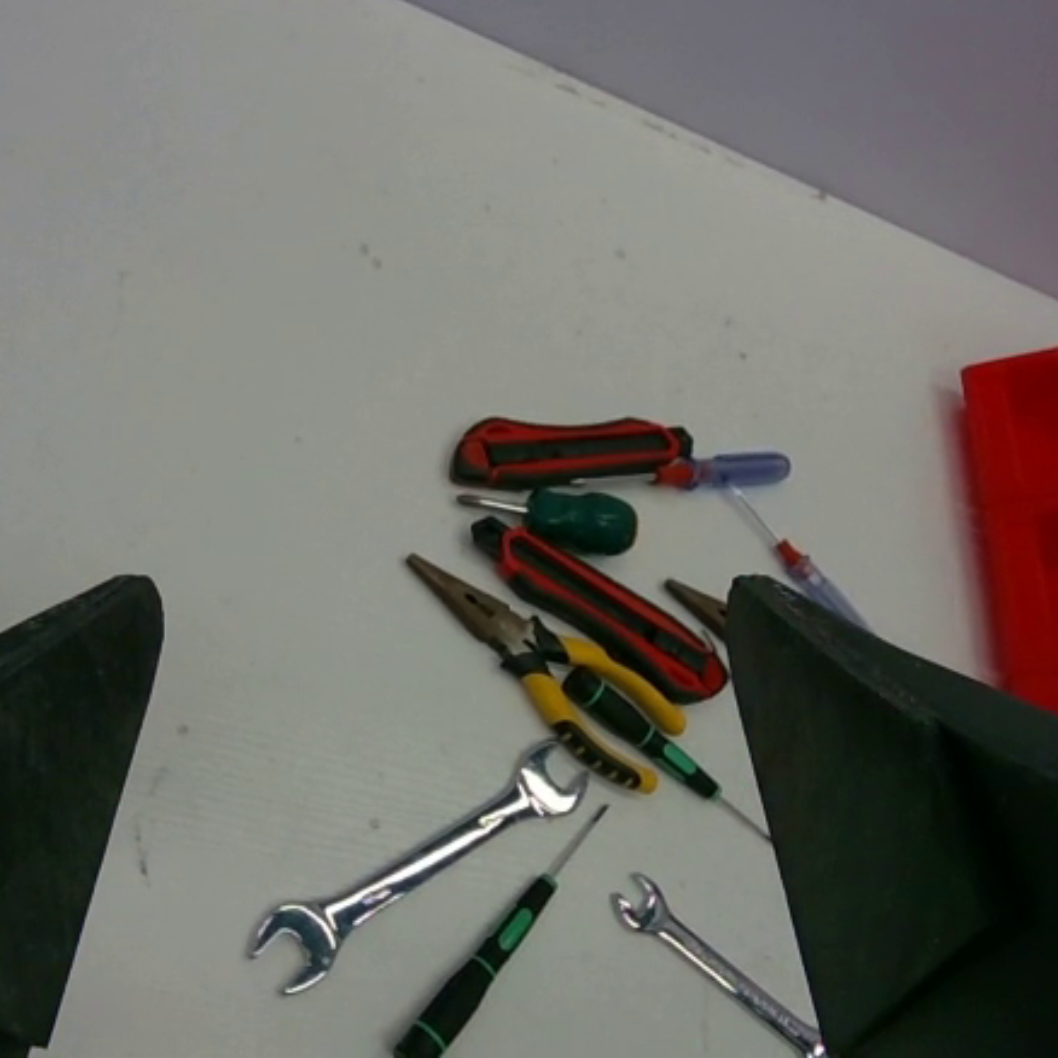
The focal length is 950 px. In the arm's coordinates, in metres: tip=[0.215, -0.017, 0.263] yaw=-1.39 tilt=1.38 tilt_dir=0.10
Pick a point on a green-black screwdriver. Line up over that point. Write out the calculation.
Green-black screwdriver: pixel (457, 998)
Spot straight below the gripper: (200, 827)
Gap right in the image: about 0.109 m
Gap up in the image: about -0.063 m
Image right, in the arm's axes = (cos(yaw), sin(yaw)) = (cos(-1.39), sin(-1.39)) = (0.180, -0.984)
Image up, in the arm's axes = (-sin(yaw), cos(yaw)) = (0.984, 0.180)
Move = gap right * image right + gap up * image up = 0.109 * (0.180, -0.984) + (-0.063) * (0.984, 0.180) = (-0.042, -0.119) m
New position = tip + move = (0.215, -0.017) + (-0.042, -0.119) = (0.173, -0.136) m
Length of the move = sqrt((-0.042)^2 + (-0.119)^2) = 0.126 m
Lined up to begin with (within 0.02 m)? 0.126 >= 0.02, so no
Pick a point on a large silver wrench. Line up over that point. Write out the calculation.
Large silver wrench: pixel (322, 923)
Spot straight below the gripper: (200, 827)
Gap right in the image: about 0.053 m
Gap up in the image: about -0.035 m
Image right, in the arm's axes = (cos(yaw), sin(yaw)) = (cos(-1.39), sin(-1.39)) = (0.180, -0.984)
Image up, in the arm's axes = (-sin(yaw), cos(yaw)) = (0.984, 0.180)
Move = gap right * image right + gap up * image up = 0.053 * (0.180, -0.984) + (-0.035) * (0.984, 0.180) = (-0.025, -0.058) m
New position = tip + move = (0.215, -0.017) + (-0.025, -0.058) = (0.190, -0.075) m
Length of the move = sqrt((-0.025)^2 + (-0.058)^2) = 0.063 m
Lined up to begin with (within 0.02 m)? 0.063 >= 0.02, so no
